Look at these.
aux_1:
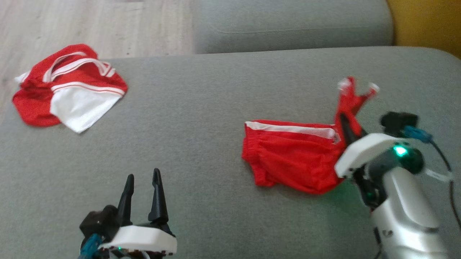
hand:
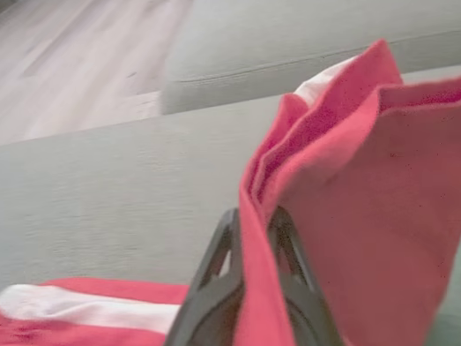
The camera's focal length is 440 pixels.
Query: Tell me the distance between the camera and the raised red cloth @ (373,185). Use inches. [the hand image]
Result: 4.7 in
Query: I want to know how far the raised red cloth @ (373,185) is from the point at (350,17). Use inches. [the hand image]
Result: 17.4 in
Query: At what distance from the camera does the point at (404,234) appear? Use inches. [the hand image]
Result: 5.1 in
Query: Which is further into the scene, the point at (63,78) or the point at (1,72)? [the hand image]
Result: the point at (1,72)
